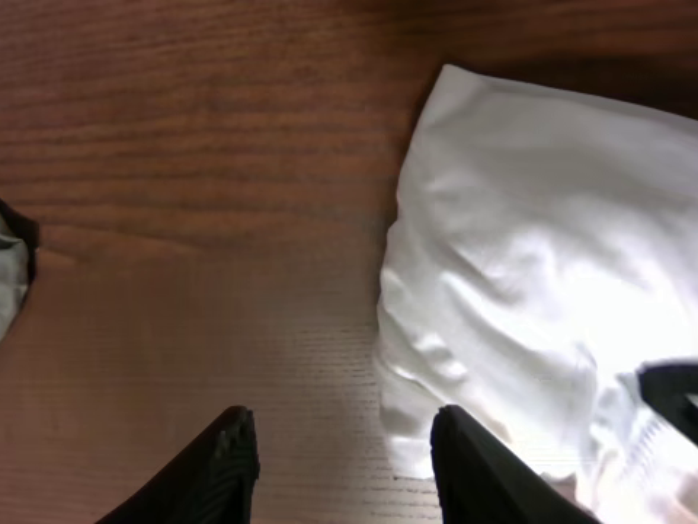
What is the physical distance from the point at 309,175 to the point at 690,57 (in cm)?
16.9

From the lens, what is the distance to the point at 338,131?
223mm

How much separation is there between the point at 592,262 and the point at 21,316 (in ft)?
0.973

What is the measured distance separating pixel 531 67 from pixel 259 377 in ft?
0.655

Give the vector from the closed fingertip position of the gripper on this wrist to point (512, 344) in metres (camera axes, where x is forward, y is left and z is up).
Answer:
(0.077, -0.061, 0.004)

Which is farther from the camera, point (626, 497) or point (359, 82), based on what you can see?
point (359, 82)

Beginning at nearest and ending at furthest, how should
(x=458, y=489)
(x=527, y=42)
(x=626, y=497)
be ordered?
1. (x=458, y=489)
2. (x=626, y=497)
3. (x=527, y=42)

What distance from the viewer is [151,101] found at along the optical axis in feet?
0.769

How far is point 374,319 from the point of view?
236mm

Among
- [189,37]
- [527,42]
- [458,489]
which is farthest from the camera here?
[189,37]

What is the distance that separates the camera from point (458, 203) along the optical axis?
0.181m

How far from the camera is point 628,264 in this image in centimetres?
15.9

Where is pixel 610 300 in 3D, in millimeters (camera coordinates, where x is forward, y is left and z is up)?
(162, -90, -13)

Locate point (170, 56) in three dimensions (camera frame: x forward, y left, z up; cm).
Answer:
(22.9, 8.7, 10.0)

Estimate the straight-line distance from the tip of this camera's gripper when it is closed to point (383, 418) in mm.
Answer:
108

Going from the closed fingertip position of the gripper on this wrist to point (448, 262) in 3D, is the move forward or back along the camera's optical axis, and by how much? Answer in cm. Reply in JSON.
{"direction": "forward", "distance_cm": 8.4}

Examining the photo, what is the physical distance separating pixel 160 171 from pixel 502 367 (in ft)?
0.614

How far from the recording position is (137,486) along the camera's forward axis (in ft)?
0.917

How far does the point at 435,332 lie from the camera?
18.2 centimetres

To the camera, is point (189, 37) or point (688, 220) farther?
point (189, 37)

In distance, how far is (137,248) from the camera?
0.250m

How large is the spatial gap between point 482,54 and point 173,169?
0.515ft

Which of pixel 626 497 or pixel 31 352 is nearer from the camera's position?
pixel 626 497

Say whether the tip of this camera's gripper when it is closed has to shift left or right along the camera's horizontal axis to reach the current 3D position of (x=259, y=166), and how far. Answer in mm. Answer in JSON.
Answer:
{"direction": "left", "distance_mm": 42}

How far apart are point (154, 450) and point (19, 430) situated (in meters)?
0.091

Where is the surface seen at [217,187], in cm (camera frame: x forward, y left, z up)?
(23.7, 6.6, 3.8)

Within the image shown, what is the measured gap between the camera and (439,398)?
183 mm
